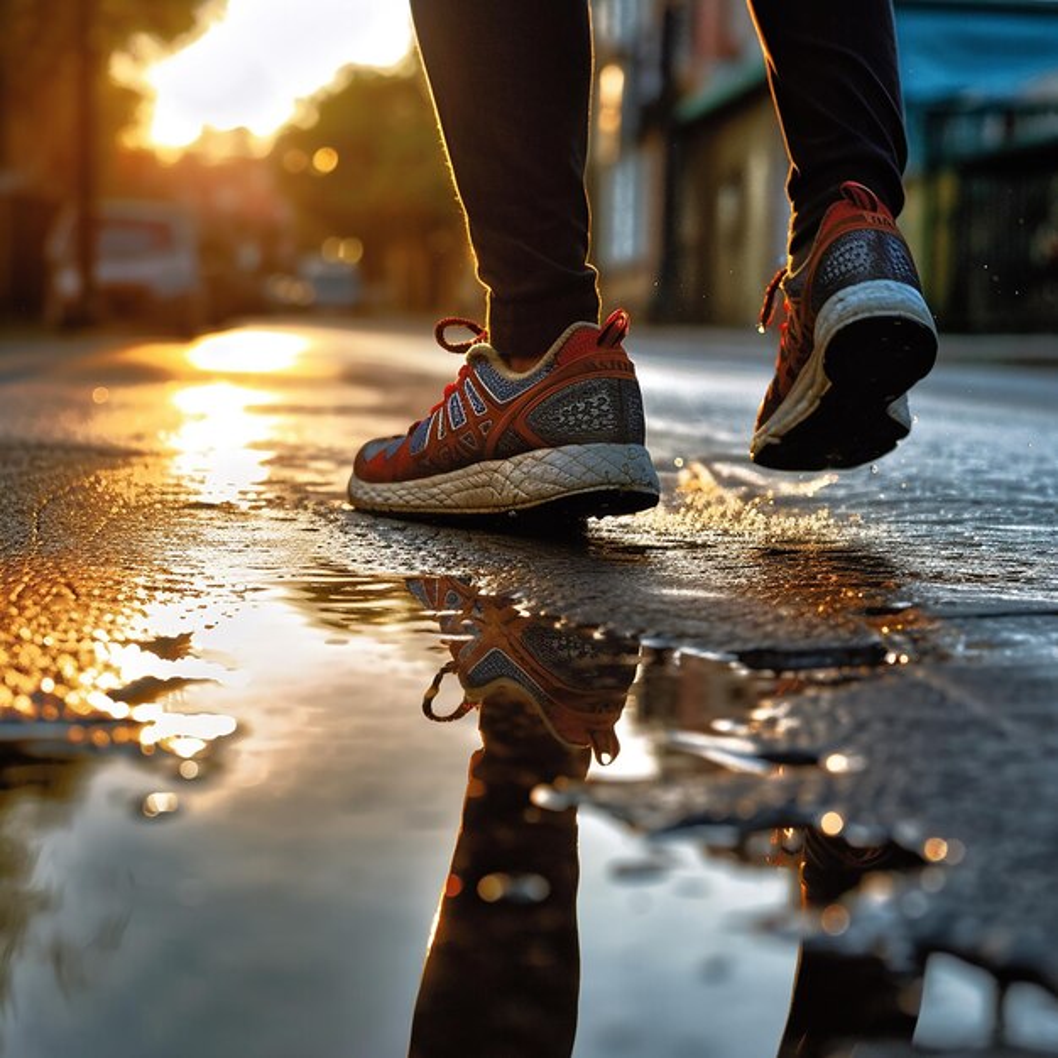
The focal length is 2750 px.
Operator: Test: the mesh shoe upper located at <519, 406> width greater than 0.09 metres? (yes/no)
Robot: yes
Operator: Give an estimate of the overall length of the mesh shoe upper located at <519, 406>. I need it in m.
Robot: 0.26 metres
Operator: Along whichever side is longest, how long is the shoe sole located at <524, 485>? I need it in m.
Robot: 0.26 metres
